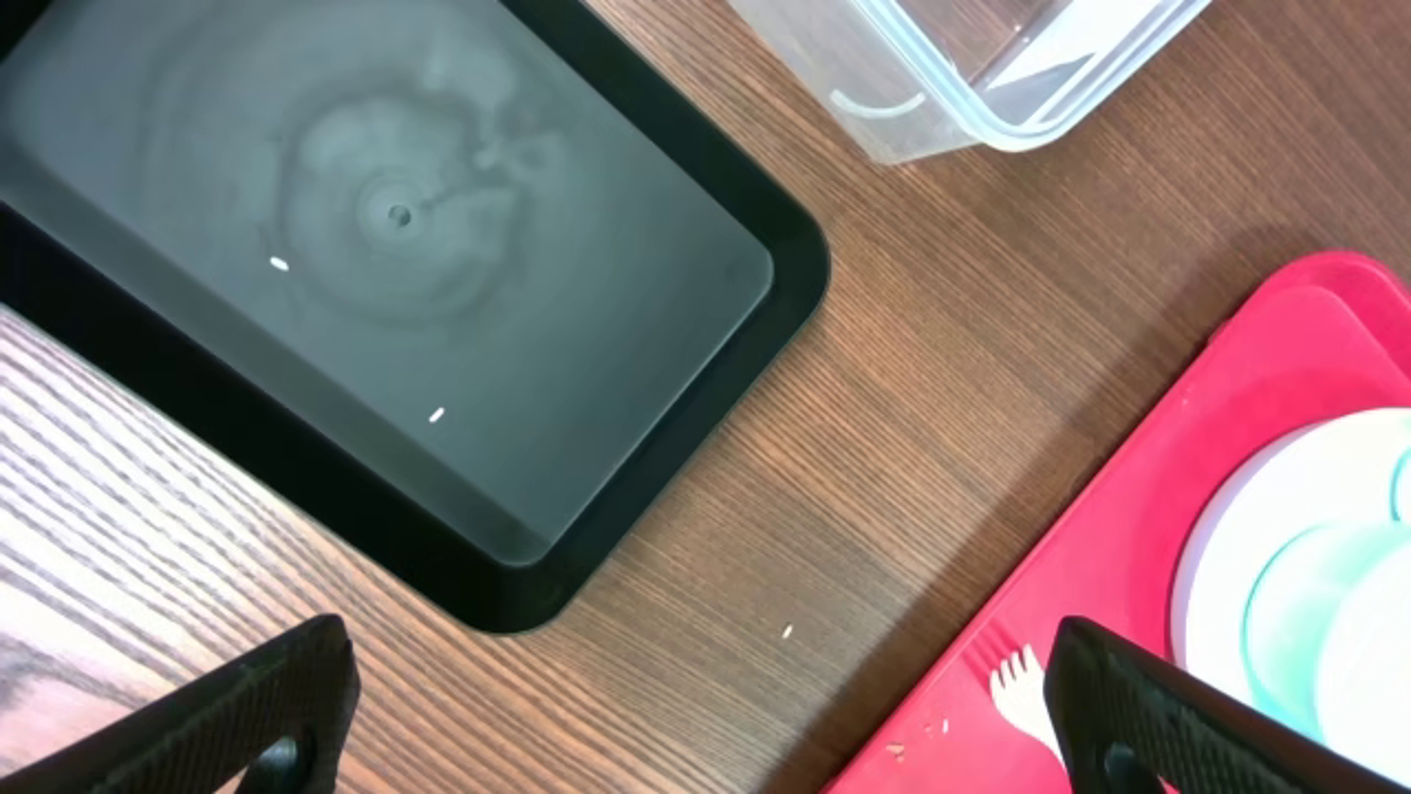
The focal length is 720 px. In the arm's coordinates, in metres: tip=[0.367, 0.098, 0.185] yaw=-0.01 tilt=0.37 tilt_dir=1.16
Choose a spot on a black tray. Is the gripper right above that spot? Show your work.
Black tray: pixel (556, 287)
Going straight down, the gripper lands at: (630, 425)
Error right in the picture ~ -0.029 m
Error up in the picture ~ 0.054 m
Picture right, in the arm's axes = (cos(yaw), sin(yaw)) = (cos(-0.01), sin(-0.01)) = (1.000, -0.010)
Picture up, in the arm's axes = (-sin(yaw), cos(yaw)) = (0.010, 1.000)
Move = error right * picture right + error up * picture up = -0.029 * (1.000, -0.010) + 0.054 * (0.010, 1.000) = (-0.028, 0.054) m
Target = tip + move = (0.367, 0.098) + (-0.028, 0.054) = (0.339, 0.152) m
Distance to move = sqrt((-0.028)**2 + 0.054**2) = 0.061 m
Lined up (within 0.02 m)? 0.061 >= 0.02, so no
